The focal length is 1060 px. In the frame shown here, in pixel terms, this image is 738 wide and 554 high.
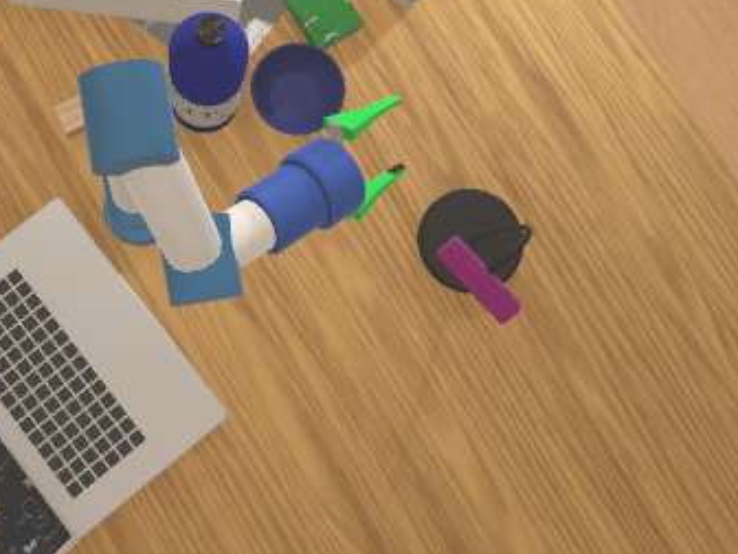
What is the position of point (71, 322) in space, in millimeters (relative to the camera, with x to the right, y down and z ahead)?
(-364, 59, 1286)

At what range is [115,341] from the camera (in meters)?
1.293

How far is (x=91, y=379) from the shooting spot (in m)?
1.285

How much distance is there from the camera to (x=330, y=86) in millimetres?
1358

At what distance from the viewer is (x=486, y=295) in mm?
1062

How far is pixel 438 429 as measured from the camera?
136.7 cm

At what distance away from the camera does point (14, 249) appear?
1.279 metres

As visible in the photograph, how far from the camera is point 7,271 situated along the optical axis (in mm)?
1276

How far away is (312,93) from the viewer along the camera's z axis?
1.365 m

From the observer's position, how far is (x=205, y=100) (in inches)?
45.57
